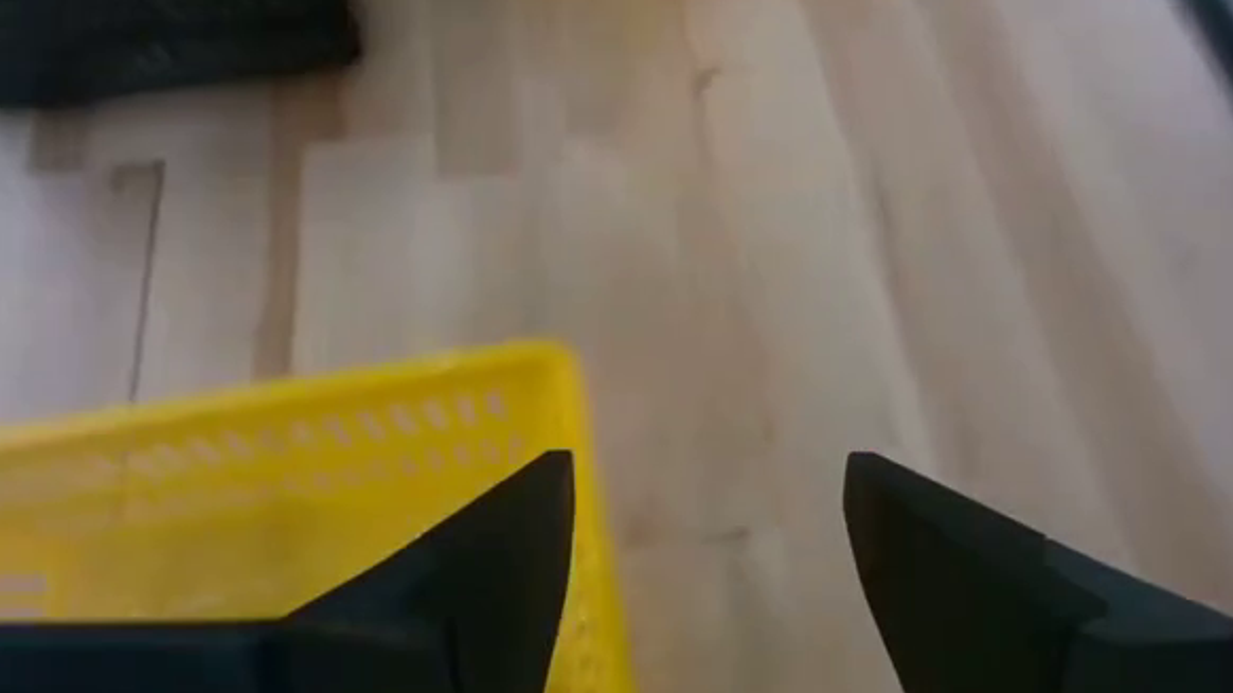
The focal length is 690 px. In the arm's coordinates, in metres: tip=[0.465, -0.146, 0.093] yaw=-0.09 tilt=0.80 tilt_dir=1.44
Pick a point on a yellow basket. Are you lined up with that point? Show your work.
Yellow basket: at (193, 509)
Going straight down, the gripper lands at: (684, 552)
Error right in the image ≈ -0.115 m
Error up in the image ≈ 0.008 m
Image right, in the arm's axes = (cos(yaw), sin(yaw)) = (cos(-0.09), sin(-0.09)) = (0.996, -0.090)
Image up, in the arm's axes = (-sin(yaw), cos(yaw)) = (0.090, 0.996)
Move = error right × image right + error up × image up = -0.115 × (0.996, -0.090) + 0.008 × (0.090, 0.996) = (-0.114, 0.018) m
New position = tip + move = (0.465, -0.146) + (-0.114, 0.018) = (0.351, -0.128) m
Length of the move = √((-0.114)² + 0.018²) = 0.115 m
Lined up (within 0.02 m)? 0.115 ≥ 0.02, so no
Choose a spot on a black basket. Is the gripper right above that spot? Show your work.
Black basket: at (81, 37)
Going straight down, the gripper lands at: (684, 552)
Error right in the image ≈ -0.163 m
Error up in the image ≈ 0.129 m
Image right, in the arm's axes = (cos(yaw), sin(yaw)) = (cos(-0.09), sin(-0.09)) = (0.996, -0.090)
Image up, in the arm's axes = (-sin(yaw), cos(yaw)) = (0.090, 0.996)
Move = error right × image right + error up × image up = -0.163 × (0.996, -0.090) + 0.129 × (0.090, 0.996) = (-0.151, 0.143) m
New position = tip + move = (0.465, -0.146) + (-0.151, 0.143) = (0.314, -0.003) m
Length of the move = √((-0.151)² + 0.143²) = 0.208 m
Lined up (within 0.02 m)? 0.208 ≥ 0.02, so no
